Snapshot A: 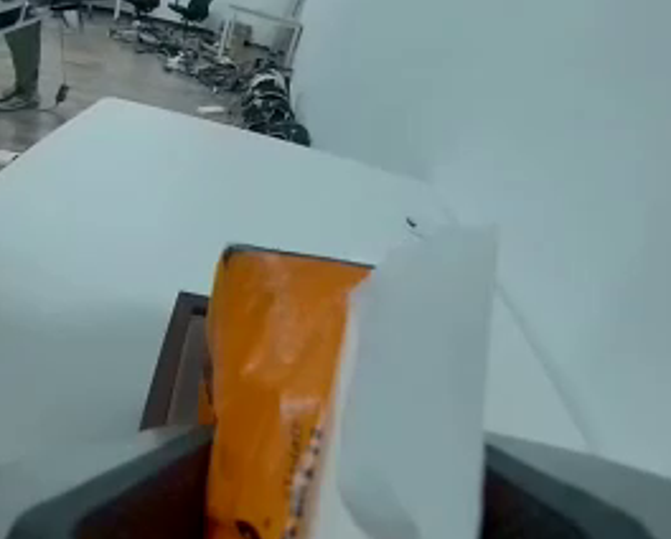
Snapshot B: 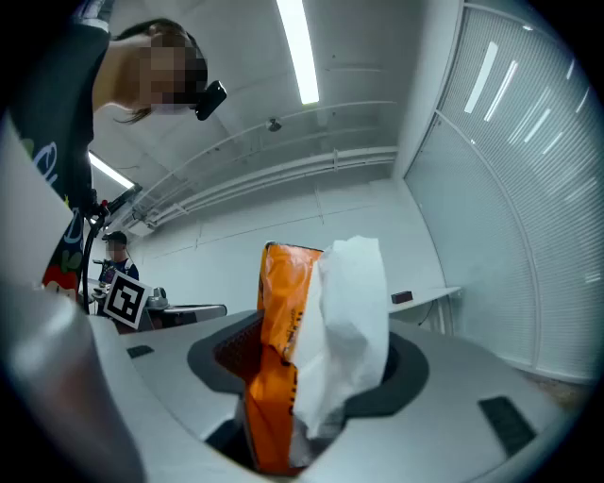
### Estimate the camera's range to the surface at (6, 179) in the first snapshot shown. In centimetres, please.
About 34.3 centimetres.

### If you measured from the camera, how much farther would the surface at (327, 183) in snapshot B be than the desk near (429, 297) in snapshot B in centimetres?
About 133.1 centimetres.

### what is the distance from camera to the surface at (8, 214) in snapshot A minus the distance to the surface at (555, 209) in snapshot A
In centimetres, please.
About -13.4 centimetres.

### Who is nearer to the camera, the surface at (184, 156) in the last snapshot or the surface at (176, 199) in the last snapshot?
The surface at (184, 156) in the last snapshot.

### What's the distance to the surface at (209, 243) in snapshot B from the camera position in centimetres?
About 276.1 centimetres.

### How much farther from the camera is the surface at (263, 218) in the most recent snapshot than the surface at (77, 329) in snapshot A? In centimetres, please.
248.1 centimetres.

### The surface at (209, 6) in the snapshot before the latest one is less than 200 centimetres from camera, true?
No.

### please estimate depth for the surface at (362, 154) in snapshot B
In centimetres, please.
About 208.5 centimetres.

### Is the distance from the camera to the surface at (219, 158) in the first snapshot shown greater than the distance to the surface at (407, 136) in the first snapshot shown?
No.

